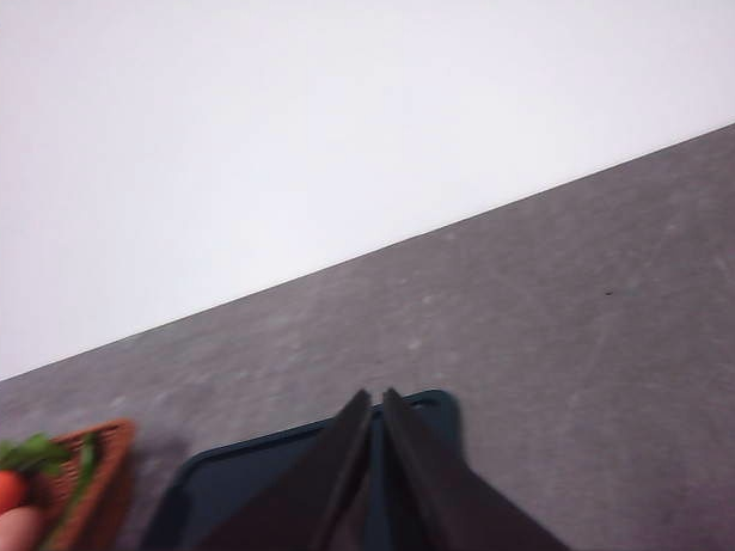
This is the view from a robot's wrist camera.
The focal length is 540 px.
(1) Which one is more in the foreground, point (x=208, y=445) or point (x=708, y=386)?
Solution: point (x=708, y=386)
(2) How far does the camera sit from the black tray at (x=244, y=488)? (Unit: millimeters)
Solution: roughly 449 mm
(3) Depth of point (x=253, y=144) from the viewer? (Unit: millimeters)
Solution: roughly 733 mm
